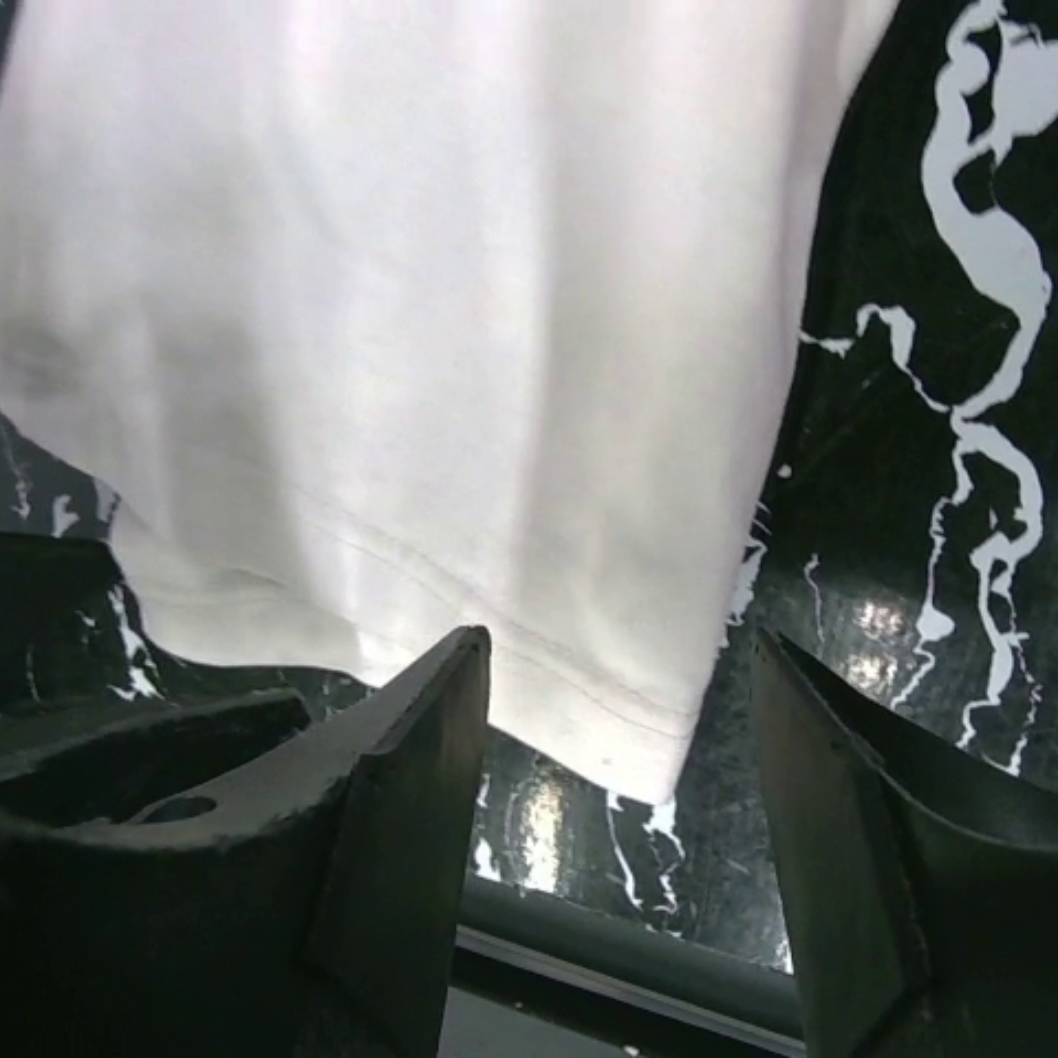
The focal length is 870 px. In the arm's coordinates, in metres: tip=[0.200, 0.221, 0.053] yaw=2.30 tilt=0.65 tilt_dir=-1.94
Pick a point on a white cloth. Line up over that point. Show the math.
White cloth: at (402, 296)
Where the gripper would land: (657, 599)
Gap right in the image ≈ -0.054 m
Gap up in the image ≈ 0.059 m
Image right, in the arm's axes = (cos(yaw), sin(yaw)) = (cos(2.30), sin(2.30)) = (-0.666, 0.746)
Image up, in the arm's axes = (-sin(yaw), cos(yaw)) = (-0.746, -0.666)
Move = gap right · image right + gap up · image up = -0.054 · (-0.666, 0.746) + 0.059 · (-0.746, -0.666) = (-0.008, -0.080) m
New position = tip + move = (0.200, 0.221) + (-0.008, -0.080) = (0.192, 0.141) m
Length of the move = √((-0.008)² + (-0.080)²) = 0.080 m
Lined up before the move (within 0.02 m)? 0.080 ≥ 0.02, so no
